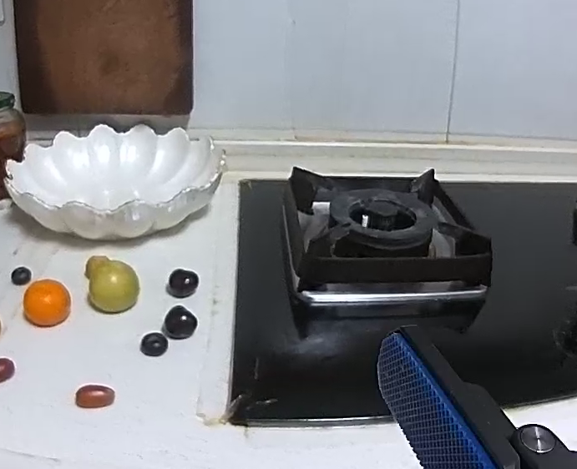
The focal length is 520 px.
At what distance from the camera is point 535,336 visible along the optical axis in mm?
453

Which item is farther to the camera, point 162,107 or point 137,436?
point 162,107

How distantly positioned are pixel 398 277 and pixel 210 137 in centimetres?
41.0

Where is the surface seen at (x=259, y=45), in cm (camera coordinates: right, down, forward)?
(-3.6, -27.2, 71.3)

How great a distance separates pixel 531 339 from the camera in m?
0.451

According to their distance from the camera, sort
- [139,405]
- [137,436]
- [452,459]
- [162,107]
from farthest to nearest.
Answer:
[162,107] → [139,405] → [137,436] → [452,459]

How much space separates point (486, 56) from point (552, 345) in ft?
1.605

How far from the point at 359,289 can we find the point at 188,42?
41.7cm

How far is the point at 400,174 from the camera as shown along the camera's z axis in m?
0.806

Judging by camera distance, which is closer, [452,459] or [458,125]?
[452,459]

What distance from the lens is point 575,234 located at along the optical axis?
2.088 ft

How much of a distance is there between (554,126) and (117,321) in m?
0.771

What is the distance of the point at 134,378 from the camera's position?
1.278 feet

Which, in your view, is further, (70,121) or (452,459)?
(70,121)

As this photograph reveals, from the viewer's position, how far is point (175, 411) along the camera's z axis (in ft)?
1.196

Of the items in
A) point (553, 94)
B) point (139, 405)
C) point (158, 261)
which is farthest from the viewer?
point (553, 94)

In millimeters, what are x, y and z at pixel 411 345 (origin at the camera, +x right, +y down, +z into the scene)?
(28, 25, 111)

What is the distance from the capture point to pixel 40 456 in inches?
12.12

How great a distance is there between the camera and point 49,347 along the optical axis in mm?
407

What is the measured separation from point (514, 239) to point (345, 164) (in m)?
0.295

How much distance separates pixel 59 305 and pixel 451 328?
35.9 cm

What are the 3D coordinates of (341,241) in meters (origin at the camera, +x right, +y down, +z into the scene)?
(0.054, 0.008, 0.521)

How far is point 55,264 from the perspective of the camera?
0.520m
